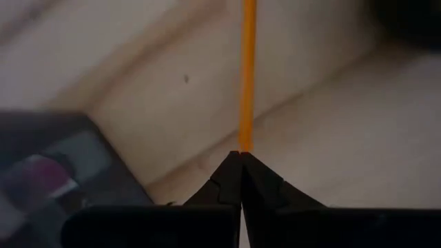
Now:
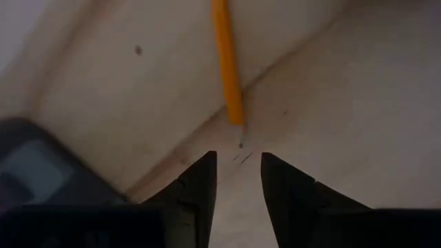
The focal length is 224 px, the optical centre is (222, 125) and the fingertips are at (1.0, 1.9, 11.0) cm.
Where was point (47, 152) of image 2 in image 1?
[95, 142]
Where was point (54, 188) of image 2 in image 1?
[96, 171]
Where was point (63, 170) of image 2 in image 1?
[105, 158]
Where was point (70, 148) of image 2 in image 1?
[111, 143]
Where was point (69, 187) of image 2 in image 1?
[107, 172]
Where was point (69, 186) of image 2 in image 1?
[105, 173]
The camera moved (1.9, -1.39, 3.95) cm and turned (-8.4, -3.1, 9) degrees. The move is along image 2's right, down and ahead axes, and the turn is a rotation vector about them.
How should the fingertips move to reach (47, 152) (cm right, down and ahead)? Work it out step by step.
In image 1: (95, 142)
Lens distortion: small
Without the rotation = (95, 142) rotated by (8.4, 3.1, -9) degrees = (113, 127)
Parallax in x = 113 - 47 = 66 px
Pixels from centre = 113 - 222 = -109 px
Depth = (focal length × move right - pixels from centre × move ahead) / parallax = (224 × 1.9 - (-109) × 3.95) / 66 = (425.6 - (-430.55)) / 66 = 856.15 / 66 = 13.0 cm
Right of the camera = (x - centre x) × depth / focal length = (47 - 222) × 13.0 / 224 = -10.2 cm
Down from the camera = (y - centre y) × depth / focal length = (152 - 125) × 13.0 / 224 = 1.6 cm
From the fingertips = (right, down, depth) - fingertips = (-10.2, 1.6, 13.0) - (1.0, 1.9, 11.0) = (-11.2, -0.3, 2.0) cm
If I closed now, would that point be between the fingertips? no
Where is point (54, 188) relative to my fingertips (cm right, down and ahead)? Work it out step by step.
In image 1: (96, 171)
Lens distortion: small
Without the rotation = (96, 171) rotated by (8.4, 3.1, -9) degrees = (120, 154)
Parallax in x = 120 - 54 = 66 px
Pixels from centre = 120 - 222 = -102 px
Depth = (focal length × move right - pixels from centre × move ahead) / parallax = (224 × 1.9 - (-102) × 3.95) / 66 = (425.6 - (-402.9)) / 66 = 828.5 / 66 = 12.6 cm
Right of the camera ≈ -9.6 cm
Down from the camera ≈ 3.6 cm
From the fingertips = (right, down, depth) - fingertips = (-9.6, 3.6, 12.6) - (1.0, 1.9, 11.0) = (-10.6, 1.7, 1.6) cm
If I closed now, would that point be between the fingertips? no
